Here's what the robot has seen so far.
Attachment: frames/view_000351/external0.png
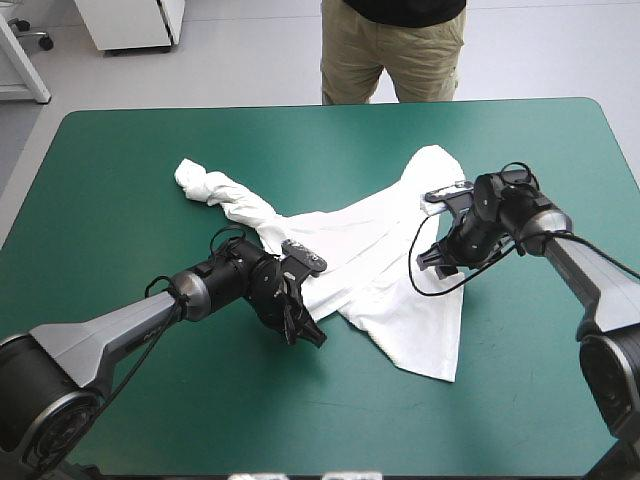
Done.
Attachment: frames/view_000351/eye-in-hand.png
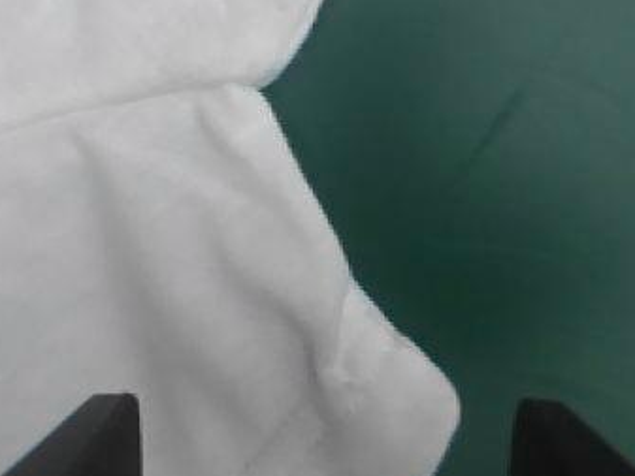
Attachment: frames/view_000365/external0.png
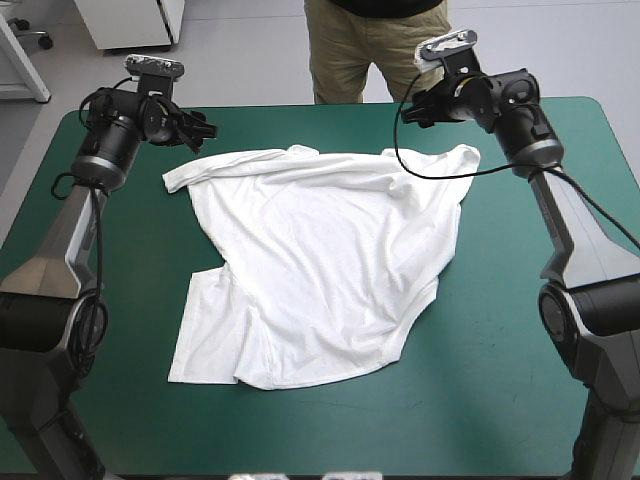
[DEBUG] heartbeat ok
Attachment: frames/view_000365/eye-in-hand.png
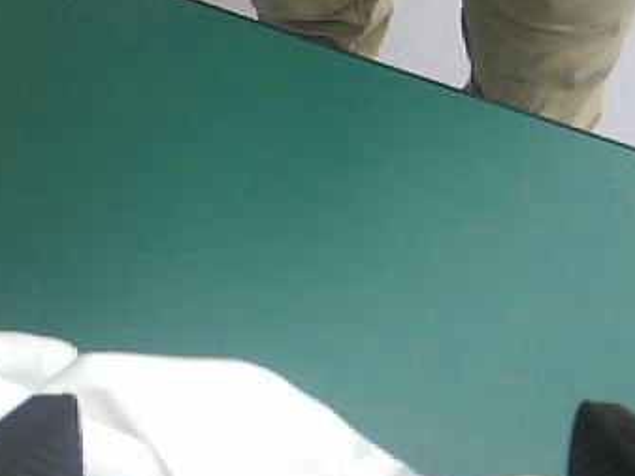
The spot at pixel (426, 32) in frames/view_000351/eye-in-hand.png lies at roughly 0.148 m from the camera.
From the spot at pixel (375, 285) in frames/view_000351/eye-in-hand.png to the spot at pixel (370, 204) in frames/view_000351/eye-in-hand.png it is 0.014 m.
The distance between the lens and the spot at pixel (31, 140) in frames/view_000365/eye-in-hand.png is 0.382 m.
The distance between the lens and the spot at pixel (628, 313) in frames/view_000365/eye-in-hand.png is 0.381 m.
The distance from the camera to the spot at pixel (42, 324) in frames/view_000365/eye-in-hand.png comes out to 0.345 m.
